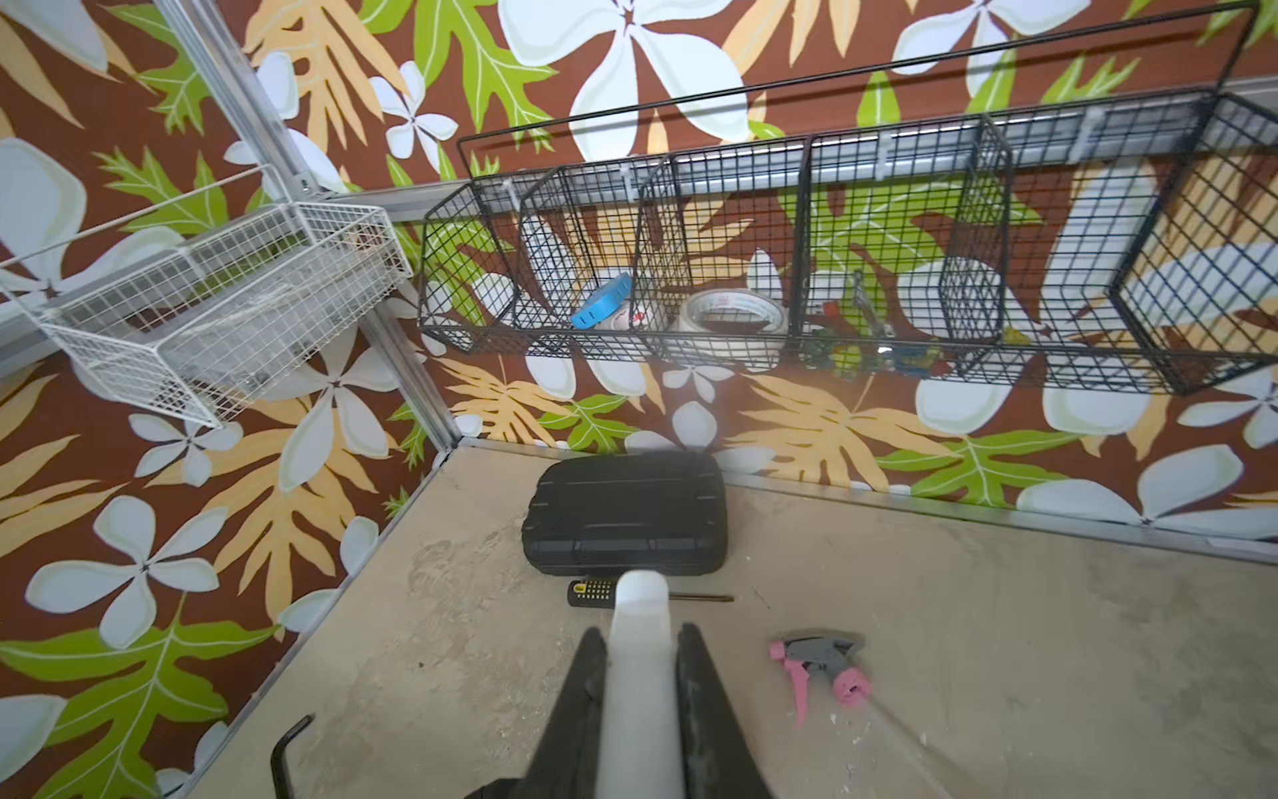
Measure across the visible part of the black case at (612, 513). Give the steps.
Actual span: about 24.4 cm
Opposite edges: (527, 514), (725, 512)
Span in the image = sqrt((725 - 527)^2 + (514 - 512)^2) = 198 px
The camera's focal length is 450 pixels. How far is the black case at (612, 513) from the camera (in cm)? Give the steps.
Distance = focal length * actual span / span in the image = 450 * 24.4 / 198 = 55.5 cm
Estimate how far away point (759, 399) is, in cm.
56.7
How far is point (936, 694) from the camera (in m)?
0.409
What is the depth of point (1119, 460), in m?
0.459
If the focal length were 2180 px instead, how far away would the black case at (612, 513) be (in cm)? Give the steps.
Distance = focal length * actual span / span in the image = 2180 * 24.4 / 198 = 268.6 cm
